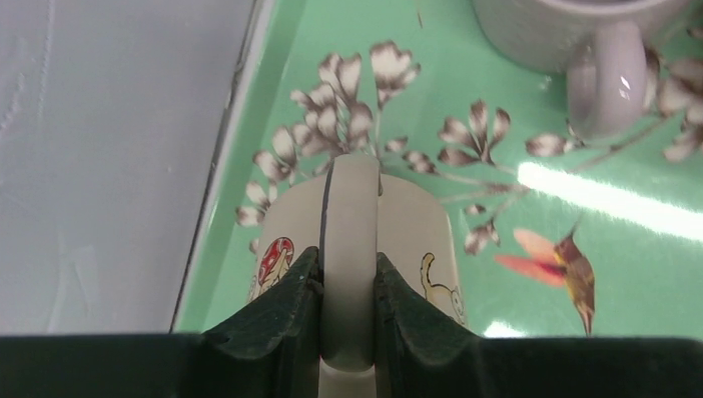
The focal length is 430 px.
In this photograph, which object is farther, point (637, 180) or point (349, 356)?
point (637, 180)

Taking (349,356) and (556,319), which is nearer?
(349,356)

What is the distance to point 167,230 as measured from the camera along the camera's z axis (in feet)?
1.095

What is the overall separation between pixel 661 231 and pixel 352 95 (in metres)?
0.188

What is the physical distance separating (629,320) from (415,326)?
0.211 meters

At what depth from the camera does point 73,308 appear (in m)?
0.273

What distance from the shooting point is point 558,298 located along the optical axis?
243 mm

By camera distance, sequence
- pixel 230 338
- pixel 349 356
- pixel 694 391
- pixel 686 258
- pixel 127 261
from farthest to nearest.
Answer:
pixel 127 261
pixel 686 258
pixel 349 356
pixel 230 338
pixel 694 391

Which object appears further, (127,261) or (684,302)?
(127,261)

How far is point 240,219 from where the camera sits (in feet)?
0.996

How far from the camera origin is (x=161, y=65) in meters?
0.272

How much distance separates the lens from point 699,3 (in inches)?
8.32

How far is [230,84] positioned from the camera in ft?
1.136

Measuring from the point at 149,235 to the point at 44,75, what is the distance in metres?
0.140

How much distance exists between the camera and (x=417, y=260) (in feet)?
0.575

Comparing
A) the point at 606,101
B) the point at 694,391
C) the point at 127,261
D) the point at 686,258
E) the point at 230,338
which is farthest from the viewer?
the point at 127,261

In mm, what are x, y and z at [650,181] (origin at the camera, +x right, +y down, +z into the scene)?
(157, -9, 225)

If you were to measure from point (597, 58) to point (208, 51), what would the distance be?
0.247m

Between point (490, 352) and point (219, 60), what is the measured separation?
0.330 meters

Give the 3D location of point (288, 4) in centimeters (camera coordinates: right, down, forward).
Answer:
(-3.9, -12.1, 27.0)

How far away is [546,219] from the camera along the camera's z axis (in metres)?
0.242

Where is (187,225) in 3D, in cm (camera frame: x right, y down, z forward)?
(-13.4, 2.2, 35.5)

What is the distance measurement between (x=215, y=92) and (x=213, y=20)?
0.173ft
